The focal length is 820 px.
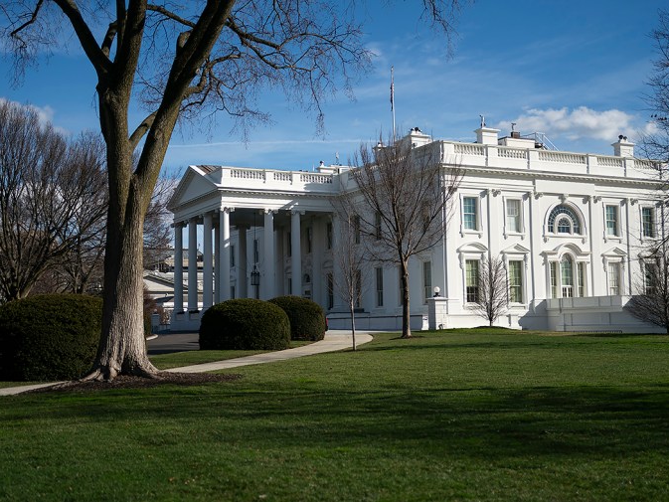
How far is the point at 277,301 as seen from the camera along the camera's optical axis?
33211 millimetres

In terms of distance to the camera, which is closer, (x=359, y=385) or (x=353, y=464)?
(x=353, y=464)

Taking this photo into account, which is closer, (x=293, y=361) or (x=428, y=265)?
(x=293, y=361)

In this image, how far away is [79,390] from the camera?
14.0 m

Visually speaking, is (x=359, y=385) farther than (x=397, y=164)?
No

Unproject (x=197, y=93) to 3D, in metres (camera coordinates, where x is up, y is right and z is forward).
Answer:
(3.57, -3.12, 18.64)

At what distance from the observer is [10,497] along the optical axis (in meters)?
6.83

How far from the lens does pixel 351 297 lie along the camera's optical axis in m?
27.2

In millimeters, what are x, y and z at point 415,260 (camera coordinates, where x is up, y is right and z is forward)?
(-603, 4880, 49951)

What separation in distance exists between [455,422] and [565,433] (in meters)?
1.32

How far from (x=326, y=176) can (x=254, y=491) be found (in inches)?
2029

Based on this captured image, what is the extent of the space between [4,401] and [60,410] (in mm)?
1977

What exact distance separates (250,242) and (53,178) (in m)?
34.7

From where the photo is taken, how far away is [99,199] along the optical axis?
123 feet

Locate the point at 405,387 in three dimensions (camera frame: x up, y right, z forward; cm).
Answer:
(-222, 115, 1343)

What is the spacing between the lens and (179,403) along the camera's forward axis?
481 inches

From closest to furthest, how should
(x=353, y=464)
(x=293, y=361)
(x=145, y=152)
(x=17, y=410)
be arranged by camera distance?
(x=353, y=464)
(x=17, y=410)
(x=145, y=152)
(x=293, y=361)

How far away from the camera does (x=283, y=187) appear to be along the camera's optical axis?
182 feet

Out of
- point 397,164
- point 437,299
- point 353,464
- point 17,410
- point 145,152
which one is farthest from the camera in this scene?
point 437,299

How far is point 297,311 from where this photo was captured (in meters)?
32.7

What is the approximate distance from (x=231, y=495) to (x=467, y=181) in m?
42.9

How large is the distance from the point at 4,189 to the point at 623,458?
30.7 m

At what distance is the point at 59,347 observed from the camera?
1756 centimetres
